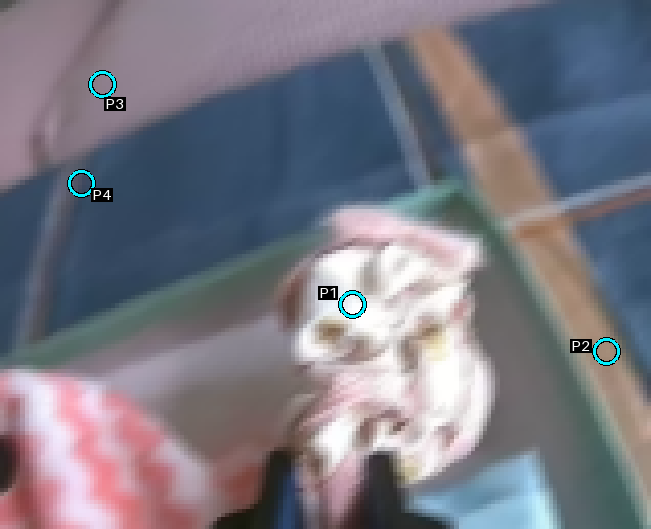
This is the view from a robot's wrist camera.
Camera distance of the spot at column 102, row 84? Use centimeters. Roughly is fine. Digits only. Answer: 40
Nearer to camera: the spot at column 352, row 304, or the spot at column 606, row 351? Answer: spot at column 352, row 304
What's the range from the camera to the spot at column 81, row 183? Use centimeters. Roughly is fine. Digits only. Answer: 30
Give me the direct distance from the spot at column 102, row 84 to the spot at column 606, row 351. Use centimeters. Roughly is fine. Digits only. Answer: 39
